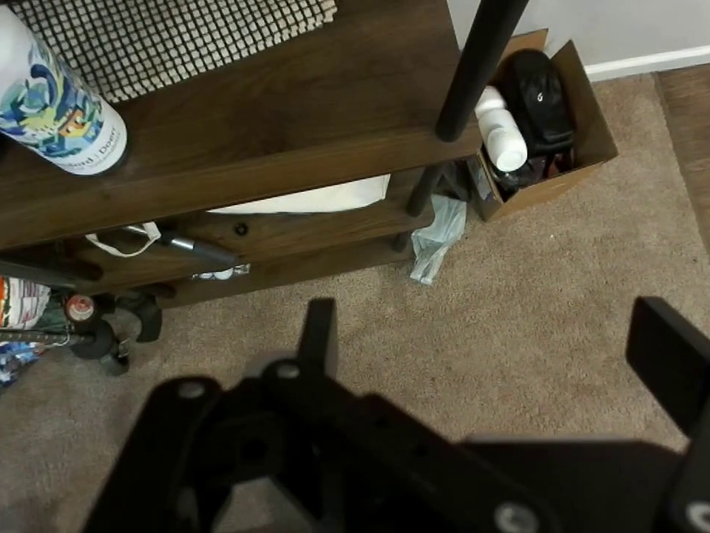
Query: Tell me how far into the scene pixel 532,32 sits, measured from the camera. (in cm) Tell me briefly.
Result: The depth of pixel 532,32 is 117.1 cm.
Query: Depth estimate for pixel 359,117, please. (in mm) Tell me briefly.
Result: Pixel 359,117 lies at roughly 590 mm from the camera.
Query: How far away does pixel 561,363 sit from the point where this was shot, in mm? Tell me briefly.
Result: From where the picture was taken, pixel 561,363 is about 1345 mm away.
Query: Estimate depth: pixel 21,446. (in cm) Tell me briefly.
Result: Looking through the camera, pixel 21,446 is about 130.2 cm away.
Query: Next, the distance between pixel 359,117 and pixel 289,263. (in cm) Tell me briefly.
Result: The Euclidean distance from pixel 359,117 to pixel 289,263 measures 81.1 cm.
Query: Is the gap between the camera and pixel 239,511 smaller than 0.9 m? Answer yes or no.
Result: No
